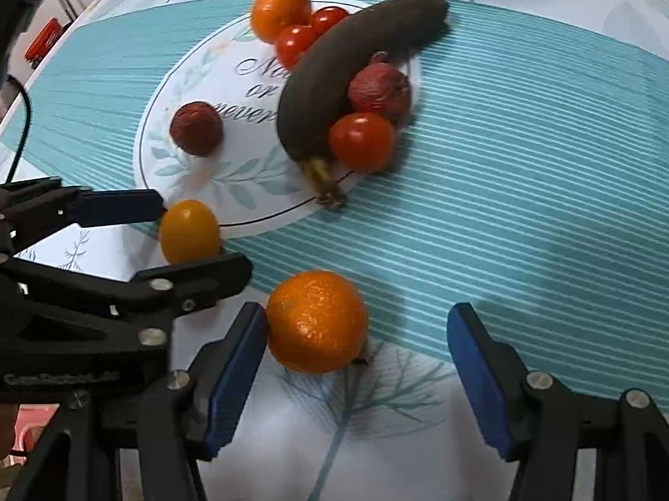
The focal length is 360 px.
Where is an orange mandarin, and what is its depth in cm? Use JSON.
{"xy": [317, 321], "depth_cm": 11.4}
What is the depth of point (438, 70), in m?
0.19
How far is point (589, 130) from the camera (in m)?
0.16
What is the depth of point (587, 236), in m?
0.14
